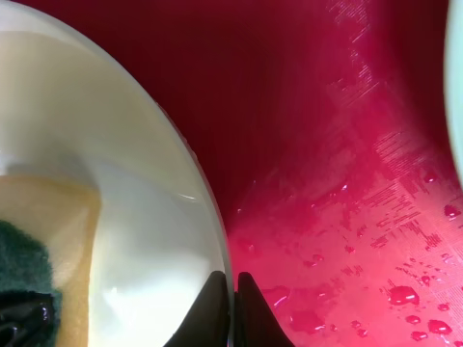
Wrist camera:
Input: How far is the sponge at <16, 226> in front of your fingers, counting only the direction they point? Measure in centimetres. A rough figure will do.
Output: approx. 1 centimetre
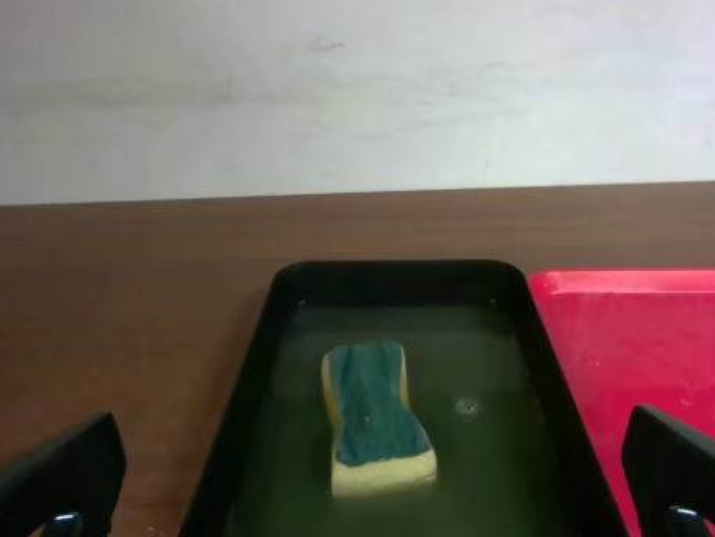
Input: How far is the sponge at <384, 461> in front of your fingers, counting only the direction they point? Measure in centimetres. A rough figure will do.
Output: approx. 12 centimetres
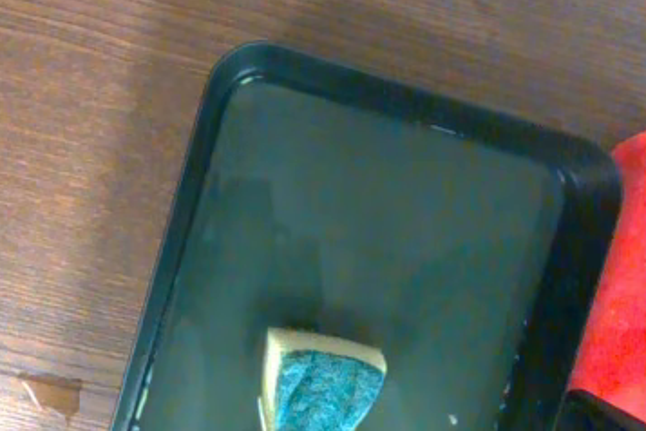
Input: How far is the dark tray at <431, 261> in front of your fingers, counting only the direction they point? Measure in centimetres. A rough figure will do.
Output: approx. 18 centimetres
